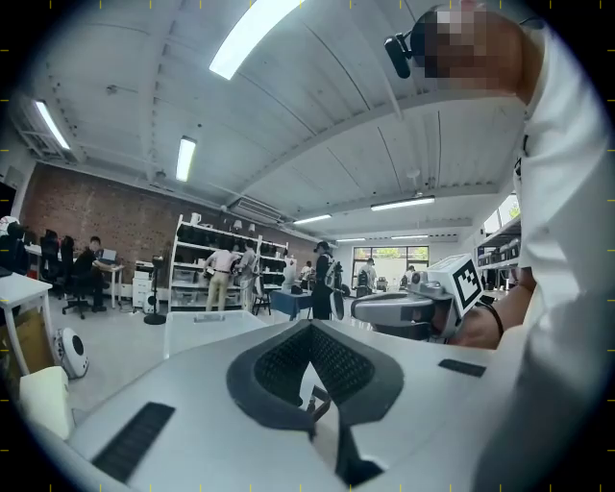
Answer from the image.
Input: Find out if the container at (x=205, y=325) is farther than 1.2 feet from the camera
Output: yes
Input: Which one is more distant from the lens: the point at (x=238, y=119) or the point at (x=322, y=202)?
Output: point at (x=322, y=202)
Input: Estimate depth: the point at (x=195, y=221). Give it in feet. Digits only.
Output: 9
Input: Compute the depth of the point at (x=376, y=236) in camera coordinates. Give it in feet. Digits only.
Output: 16
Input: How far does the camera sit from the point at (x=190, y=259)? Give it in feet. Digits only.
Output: 9
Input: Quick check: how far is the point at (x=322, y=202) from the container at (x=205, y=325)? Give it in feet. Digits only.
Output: 11
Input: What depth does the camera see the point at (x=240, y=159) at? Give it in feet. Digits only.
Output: 7
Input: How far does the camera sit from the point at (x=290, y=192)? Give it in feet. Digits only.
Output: 11
